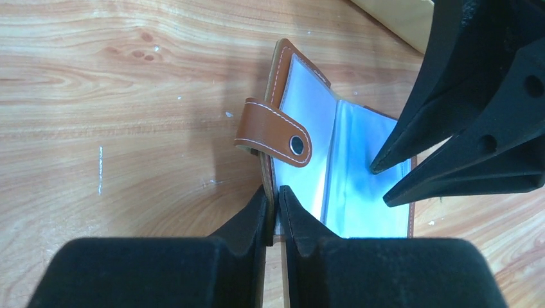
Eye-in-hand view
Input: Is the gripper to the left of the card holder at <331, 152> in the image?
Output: yes
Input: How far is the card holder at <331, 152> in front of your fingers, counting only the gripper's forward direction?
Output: about 1.6 in
